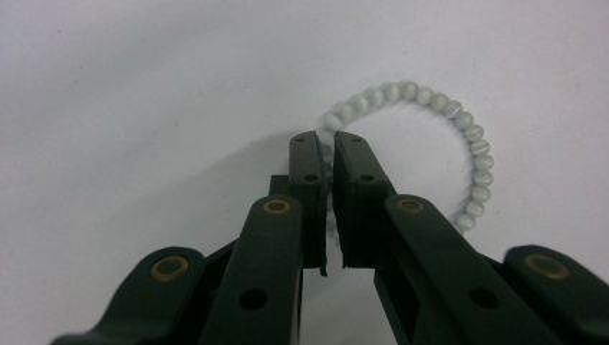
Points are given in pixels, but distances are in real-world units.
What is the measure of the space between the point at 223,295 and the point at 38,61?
0.366ft

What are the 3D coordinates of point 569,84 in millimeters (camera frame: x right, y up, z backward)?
(101, 34, -118)

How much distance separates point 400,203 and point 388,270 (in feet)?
0.06

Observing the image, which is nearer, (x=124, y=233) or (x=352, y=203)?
(x=352, y=203)

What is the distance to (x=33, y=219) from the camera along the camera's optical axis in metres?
0.11

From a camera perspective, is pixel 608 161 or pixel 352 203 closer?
pixel 352 203

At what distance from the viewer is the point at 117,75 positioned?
108 mm

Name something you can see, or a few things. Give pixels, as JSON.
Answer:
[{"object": "bracelet", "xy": [438, 130]}]

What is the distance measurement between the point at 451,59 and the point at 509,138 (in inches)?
1.47

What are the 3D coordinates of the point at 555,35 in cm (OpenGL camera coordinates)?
(9.4, 5.2, -11.7)

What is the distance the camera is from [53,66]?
10.7 centimetres

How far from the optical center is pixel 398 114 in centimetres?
11.5

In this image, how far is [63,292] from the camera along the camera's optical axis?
0.11m

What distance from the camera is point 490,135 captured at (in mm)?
118

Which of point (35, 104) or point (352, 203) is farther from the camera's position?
point (35, 104)

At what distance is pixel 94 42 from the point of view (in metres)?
0.11

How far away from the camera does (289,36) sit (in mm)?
111

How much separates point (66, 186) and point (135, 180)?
0.02 metres
